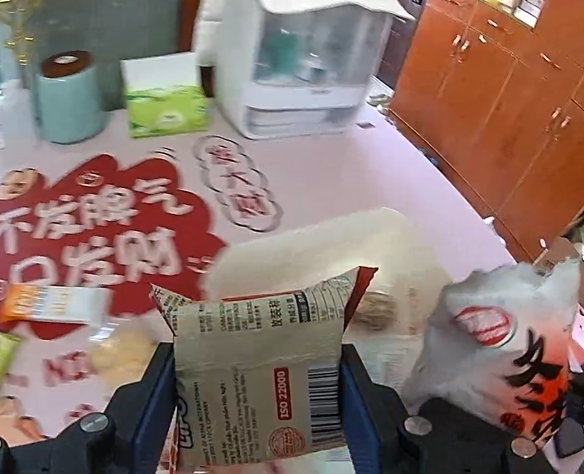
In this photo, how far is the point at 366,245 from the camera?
46.0cm

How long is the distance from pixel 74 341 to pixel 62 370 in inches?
1.37

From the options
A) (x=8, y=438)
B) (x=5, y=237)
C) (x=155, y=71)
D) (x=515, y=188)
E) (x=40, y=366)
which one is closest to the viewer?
(x=8, y=438)

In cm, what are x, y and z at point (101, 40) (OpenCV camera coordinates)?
(-32.2, -35.6, 52.7)

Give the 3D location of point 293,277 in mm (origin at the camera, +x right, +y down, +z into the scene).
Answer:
(2, 46, 422)

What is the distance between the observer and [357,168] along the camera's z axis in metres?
0.624

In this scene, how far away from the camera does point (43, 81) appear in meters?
0.435

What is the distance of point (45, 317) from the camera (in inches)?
12.19

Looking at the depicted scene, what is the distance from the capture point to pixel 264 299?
0.361 feet

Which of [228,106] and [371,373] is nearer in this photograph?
[371,373]

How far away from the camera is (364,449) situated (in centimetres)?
7.5

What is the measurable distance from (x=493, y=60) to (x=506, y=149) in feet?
1.541

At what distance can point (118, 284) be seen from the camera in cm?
37.8

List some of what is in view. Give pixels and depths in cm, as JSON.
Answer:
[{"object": "tissue box", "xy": [166, 107], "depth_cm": 54.2}, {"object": "canister", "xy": [70, 98], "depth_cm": 46.5}, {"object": "tray", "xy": [399, 237], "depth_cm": 43.3}, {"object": "dispenser", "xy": [296, 62], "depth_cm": 54.1}]

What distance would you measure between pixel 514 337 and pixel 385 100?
2744 mm

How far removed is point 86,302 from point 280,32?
44.3cm

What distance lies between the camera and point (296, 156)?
608mm

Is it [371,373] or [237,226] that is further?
[237,226]
